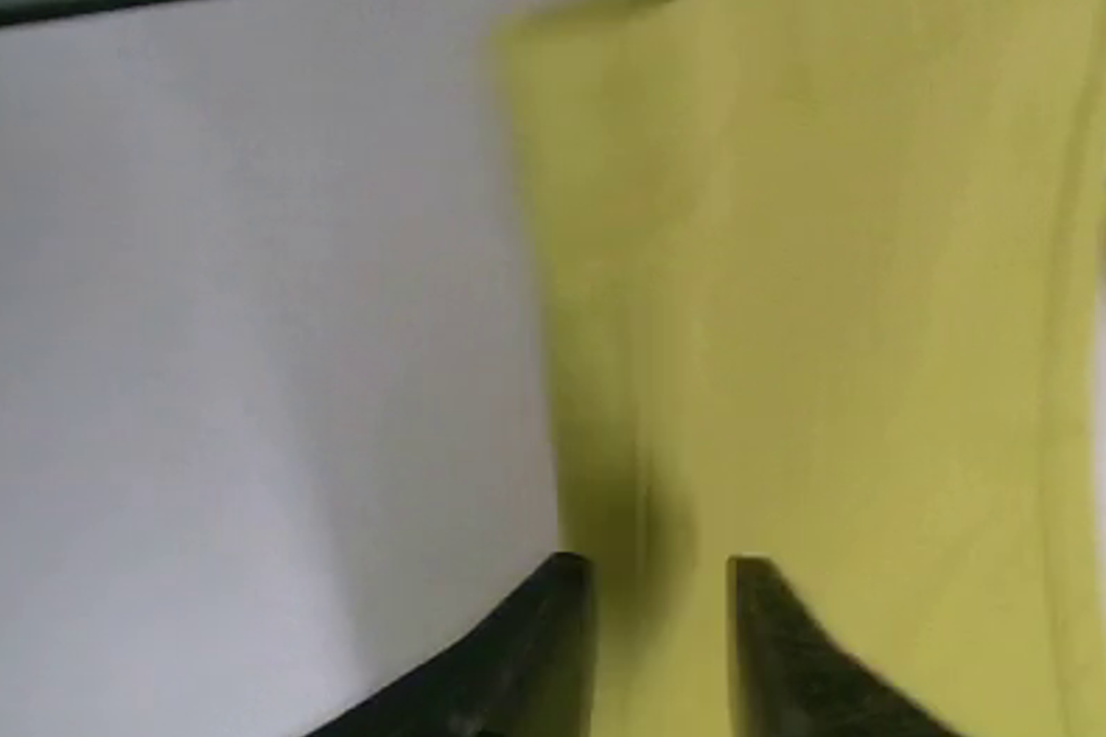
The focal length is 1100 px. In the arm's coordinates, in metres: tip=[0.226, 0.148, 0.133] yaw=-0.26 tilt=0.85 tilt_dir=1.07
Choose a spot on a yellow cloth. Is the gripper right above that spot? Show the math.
Yellow cloth: pixel (819, 152)
Going straight down, the gripper lands at: (539, 487)
Offset right in the picture ~ 0.070 m
Offset up in the picture ~ 0.083 m
Picture right, in the arm's axes = (cos(yaw), sin(yaw)) = (cos(-0.26), sin(-0.26)) = (0.966, -0.257)
Picture up, in the arm's axes = (-sin(yaw), cos(yaw)) = (0.257, 0.966)
Move = offset right * picture right + offset up * picture up = 0.070 * (0.966, -0.257) + 0.083 * (0.257, 0.966) = (0.089, 0.062) m
Target = tip + move = (0.226, 0.148) + (0.089, 0.062) = (0.315, 0.210) m
Length of the move = sqrt(0.089**2 + 0.062**2) = 0.108 m
Lined up (within 0.02 m)? 0.108 >= 0.02, so no
